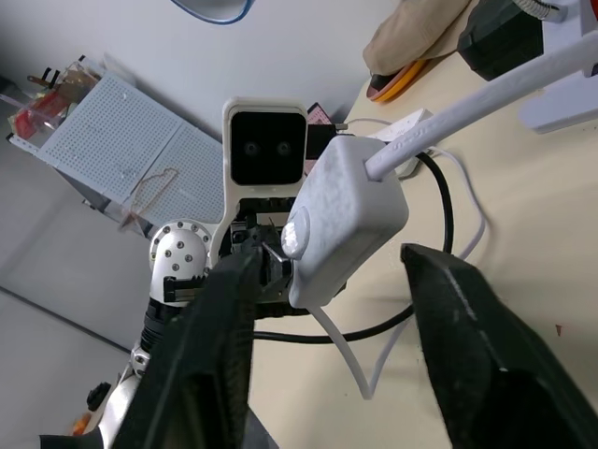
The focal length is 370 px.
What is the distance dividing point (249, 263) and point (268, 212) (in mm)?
130

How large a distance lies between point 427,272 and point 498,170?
283mm

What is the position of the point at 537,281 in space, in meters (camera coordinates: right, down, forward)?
(0.153, 0.036, 0.230)

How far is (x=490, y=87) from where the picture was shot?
0.07m

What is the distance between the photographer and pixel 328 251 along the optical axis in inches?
3.67

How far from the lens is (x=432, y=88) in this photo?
542mm

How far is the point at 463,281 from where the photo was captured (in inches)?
2.84

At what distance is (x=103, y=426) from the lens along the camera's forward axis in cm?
33.2

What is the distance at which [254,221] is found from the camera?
20.5cm

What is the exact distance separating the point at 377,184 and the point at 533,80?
0.04m

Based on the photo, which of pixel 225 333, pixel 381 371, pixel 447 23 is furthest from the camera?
pixel 447 23

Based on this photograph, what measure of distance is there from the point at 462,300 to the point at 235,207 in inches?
6.26

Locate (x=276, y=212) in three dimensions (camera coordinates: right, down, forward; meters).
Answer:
(-0.010, -0.007, 0.212)

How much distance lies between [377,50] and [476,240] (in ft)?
1.49

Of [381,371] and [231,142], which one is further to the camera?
[381,371]

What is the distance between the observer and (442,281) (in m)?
0.08

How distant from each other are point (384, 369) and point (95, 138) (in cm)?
150.6

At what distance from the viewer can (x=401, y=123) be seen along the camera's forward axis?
49.3cm

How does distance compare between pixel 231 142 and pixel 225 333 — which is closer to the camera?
pixel 225 333

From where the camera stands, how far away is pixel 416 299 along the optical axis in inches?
3.41

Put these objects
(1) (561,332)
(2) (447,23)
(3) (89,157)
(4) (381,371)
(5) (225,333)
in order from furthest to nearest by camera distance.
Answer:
(3) (89,157)
(2) (447,23)
(4) (381,371)
(1) (561,332)
(5) (225,333)

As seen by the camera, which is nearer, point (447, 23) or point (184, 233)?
point (184, 233)

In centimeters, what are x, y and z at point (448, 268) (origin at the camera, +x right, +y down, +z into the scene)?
(3.2, 0.9, 7.5)
